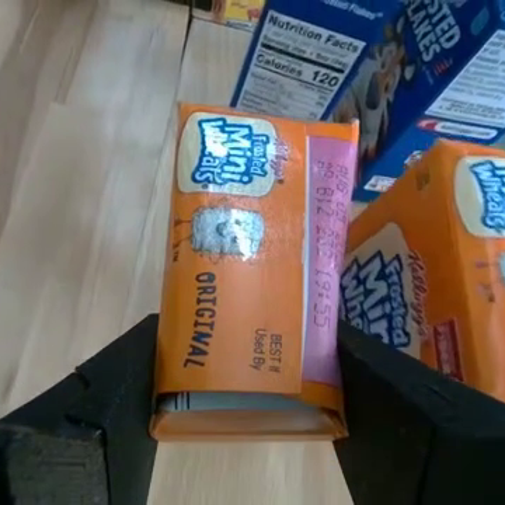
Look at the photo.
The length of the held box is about 6.9 cm.
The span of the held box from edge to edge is 3.4 cm.
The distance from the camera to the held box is 8.7 cm.
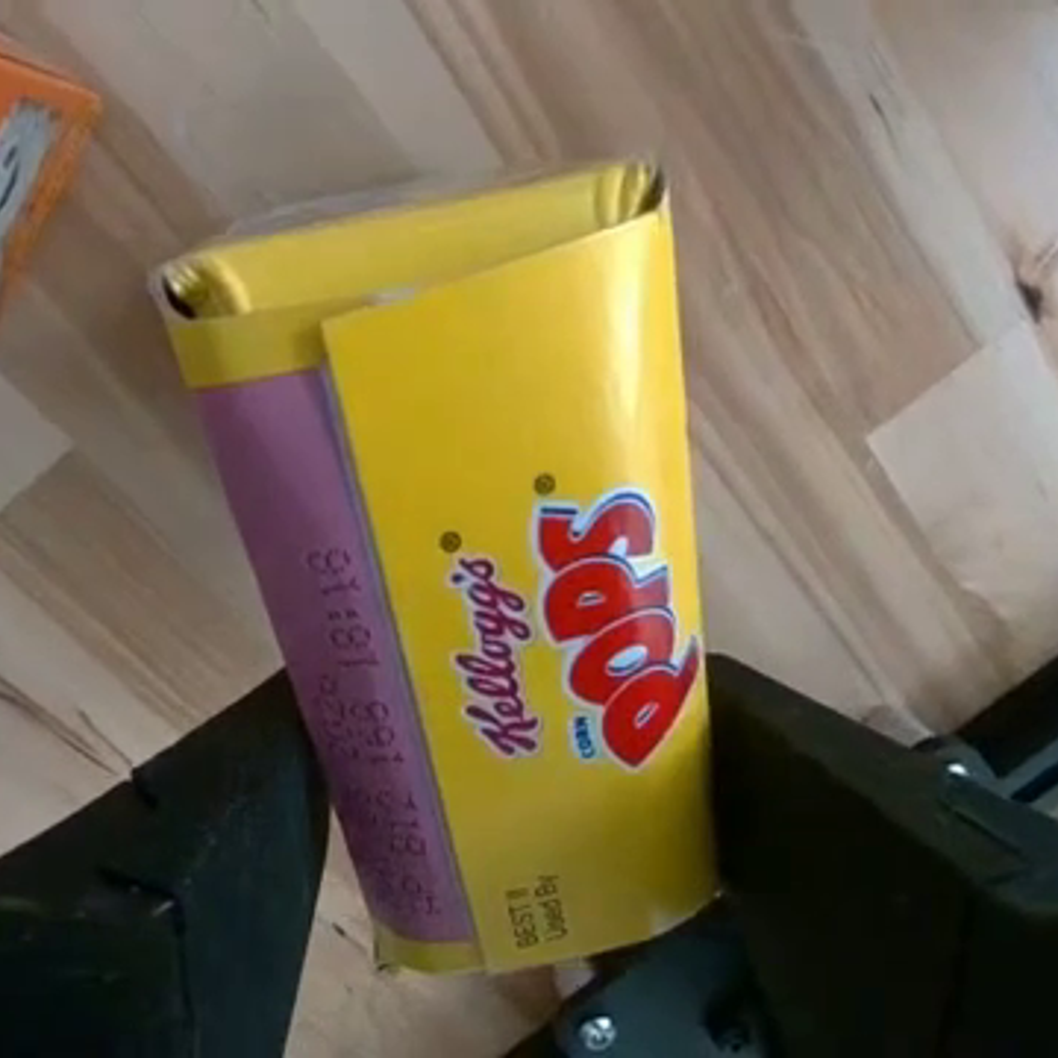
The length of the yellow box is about 6.9 cm.
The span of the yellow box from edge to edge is 3.7 cm.
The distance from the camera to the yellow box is 7.7 cm.
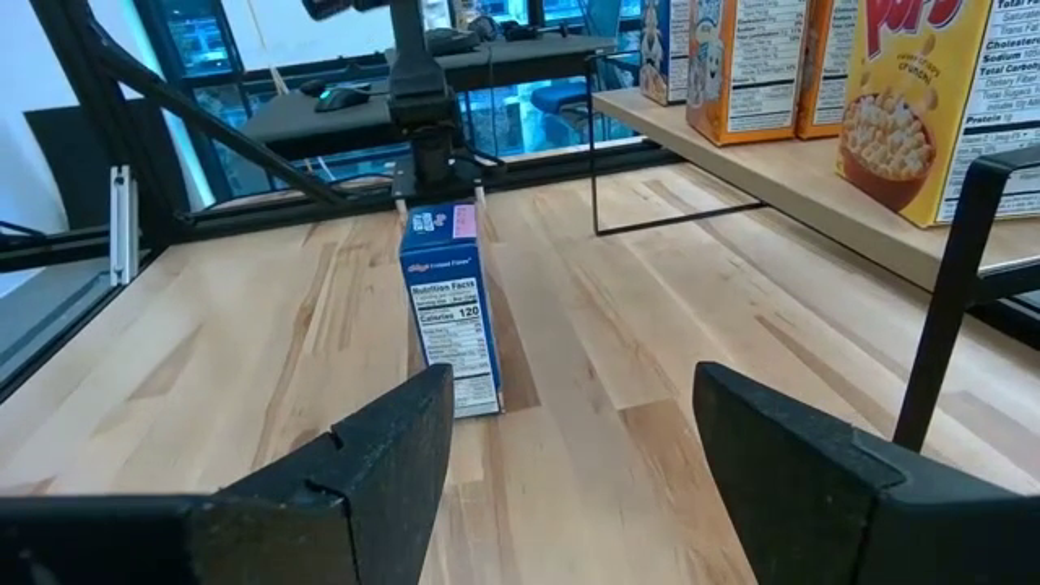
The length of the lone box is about 13.6 cm.
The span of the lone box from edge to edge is 4.2 cm.
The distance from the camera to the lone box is 29.6 cm.
